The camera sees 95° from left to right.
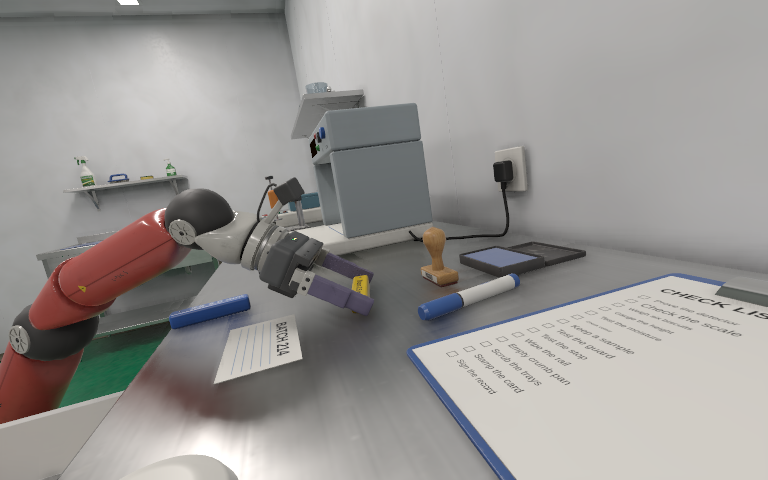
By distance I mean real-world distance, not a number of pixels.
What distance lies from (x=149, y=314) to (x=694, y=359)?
12.199 feet

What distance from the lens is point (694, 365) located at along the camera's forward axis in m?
0.227

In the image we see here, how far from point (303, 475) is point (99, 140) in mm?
3995

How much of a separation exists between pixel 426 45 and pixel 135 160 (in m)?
3.343

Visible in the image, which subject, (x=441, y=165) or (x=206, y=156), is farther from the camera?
(x=206, y=156)

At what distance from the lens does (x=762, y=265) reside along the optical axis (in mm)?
359

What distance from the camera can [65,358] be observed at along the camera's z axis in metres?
0.573

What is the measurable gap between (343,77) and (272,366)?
5.790 ft

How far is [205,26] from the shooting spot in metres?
3.274

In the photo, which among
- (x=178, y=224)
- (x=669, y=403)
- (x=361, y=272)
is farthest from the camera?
(x=361, y=272)

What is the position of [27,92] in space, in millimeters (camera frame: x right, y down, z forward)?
(-2997, -1240, 2949)

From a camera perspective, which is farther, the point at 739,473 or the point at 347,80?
the point at 347,80

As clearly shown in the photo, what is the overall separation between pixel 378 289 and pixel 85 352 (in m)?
3.666

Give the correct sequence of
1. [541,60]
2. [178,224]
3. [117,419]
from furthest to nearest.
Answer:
[541,60] → [178,224] → [117,419]

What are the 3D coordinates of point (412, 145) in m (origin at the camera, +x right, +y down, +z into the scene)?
(0.061, -0.203, 0.752)

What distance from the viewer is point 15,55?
2.898m

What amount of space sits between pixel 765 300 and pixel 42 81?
14.448 feet

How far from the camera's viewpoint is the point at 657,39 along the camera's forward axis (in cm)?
41.0

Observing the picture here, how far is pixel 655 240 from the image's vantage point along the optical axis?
457mm

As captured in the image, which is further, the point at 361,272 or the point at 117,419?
the point at 361,272

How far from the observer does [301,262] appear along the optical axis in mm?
398

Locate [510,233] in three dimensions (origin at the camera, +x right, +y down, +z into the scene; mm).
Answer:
(264, -14, 733)

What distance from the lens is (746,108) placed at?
0.347 metres
